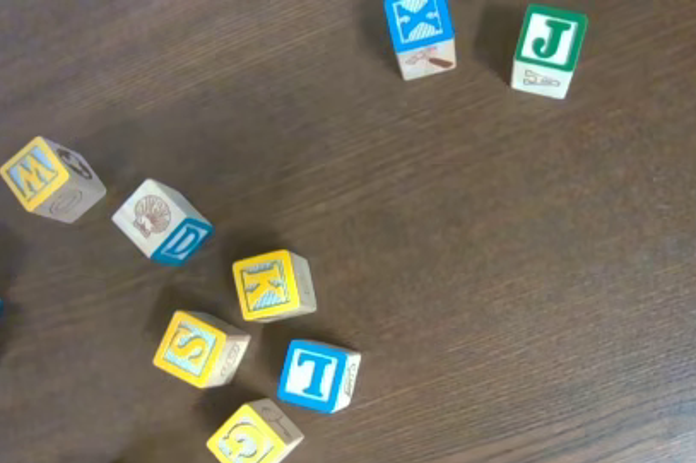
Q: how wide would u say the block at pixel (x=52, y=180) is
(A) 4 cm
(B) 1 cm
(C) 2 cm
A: A
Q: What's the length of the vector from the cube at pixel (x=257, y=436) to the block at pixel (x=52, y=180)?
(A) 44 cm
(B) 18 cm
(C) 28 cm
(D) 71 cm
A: B
